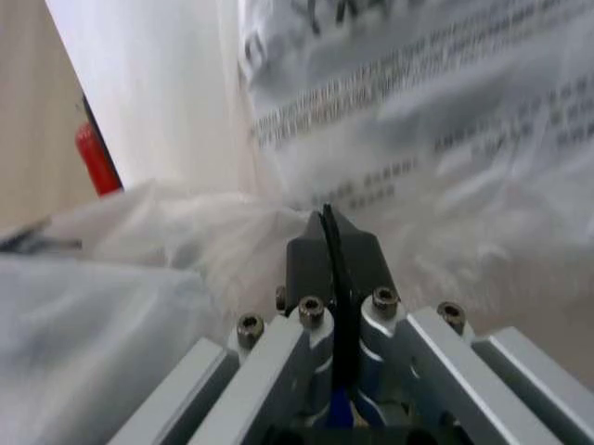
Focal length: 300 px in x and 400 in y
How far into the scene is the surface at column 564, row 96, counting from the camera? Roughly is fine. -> 4 inches
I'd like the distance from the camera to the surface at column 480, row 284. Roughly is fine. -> 5 inches
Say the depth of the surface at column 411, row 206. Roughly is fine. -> 5 inches
